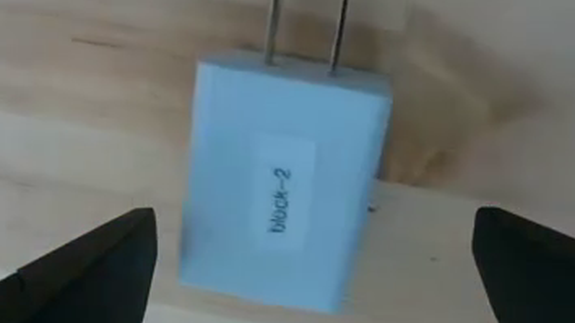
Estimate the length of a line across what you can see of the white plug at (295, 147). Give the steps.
True size ~ 3.3 cm
Edge pixels: (192, 124), (377, 166)
Size in the image = sqrt((377 - 192)**2 + (166 - 124)**2) = 190 px
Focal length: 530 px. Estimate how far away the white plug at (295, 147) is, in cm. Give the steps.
Distance = focal length * true size / size in the image = 530 * 3.3 / 190 = 9.2 cm
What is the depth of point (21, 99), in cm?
12.0
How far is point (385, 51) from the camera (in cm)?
10.8
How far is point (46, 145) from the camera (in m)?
0.123
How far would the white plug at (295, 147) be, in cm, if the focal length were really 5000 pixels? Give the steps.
Distance = focal length * true size / size in the image = 5000 * 3.3 / 190 = 86.8 cm
